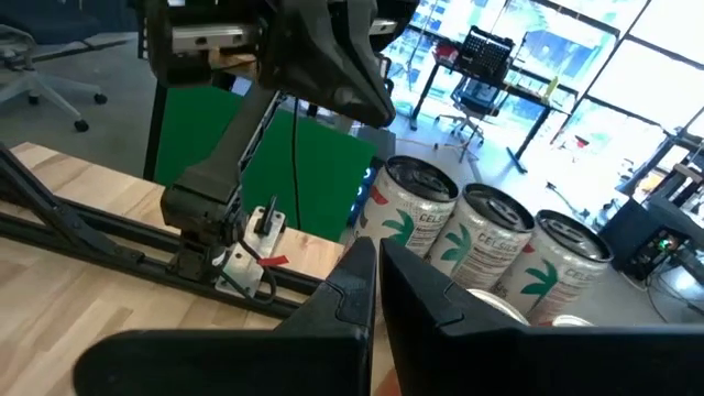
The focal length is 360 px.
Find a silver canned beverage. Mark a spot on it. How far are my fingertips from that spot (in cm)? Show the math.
Where the fingertips would meet: at (384, 254), depth ≈ 10.9 cm
Silver canned beverage: at (565, 256), depth ≈ 23.1 cm
Forward = object depth − fingertip depth = 23.1 − 10.9 = 12.2 cm
Right of the fingertips ≈ 13.0 cm
Down from the fingertips ≈ 2.3 cm
Total distance = √(forward² + right² + down²) = √(12.2² + 13.0² + 2.3²) = 18.0 cm
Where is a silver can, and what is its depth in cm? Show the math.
Location: (414, 193)
Opposite edges: (370, 194), (443, 226)
Span in the image = √((443 − 370)² + (226 − 194)²) = 80 px
Real span ≈ 5.1 cm
Depth = focal length × real span / span in the image = 360 × 5.1 / 80 = 22.9 cm
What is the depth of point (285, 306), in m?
0.471
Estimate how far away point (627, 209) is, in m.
2.837
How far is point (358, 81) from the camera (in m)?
0.196
